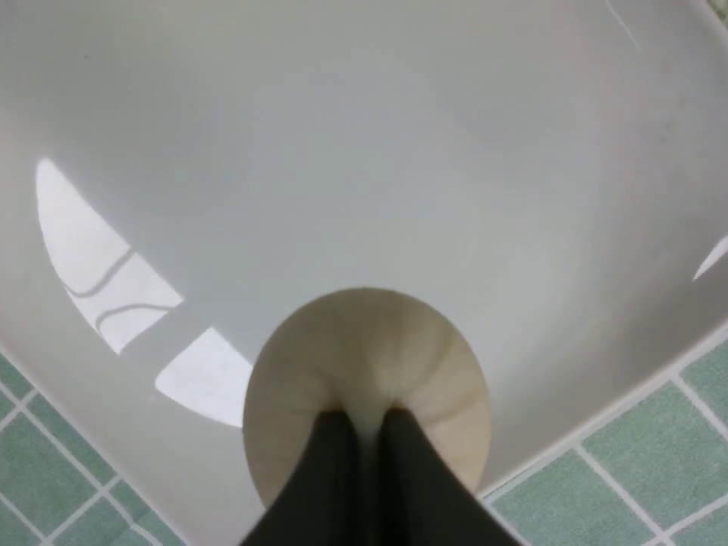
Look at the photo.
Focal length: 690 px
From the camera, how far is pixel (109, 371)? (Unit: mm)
roughly 262 mm
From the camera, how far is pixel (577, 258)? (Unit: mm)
roughly 222 mm
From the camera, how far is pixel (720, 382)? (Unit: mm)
roughly 229 mm
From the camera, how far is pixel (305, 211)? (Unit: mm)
roughly 232 mm
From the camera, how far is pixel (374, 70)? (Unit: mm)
roughly 217 mm
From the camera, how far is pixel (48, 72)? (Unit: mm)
roughly 234 mm
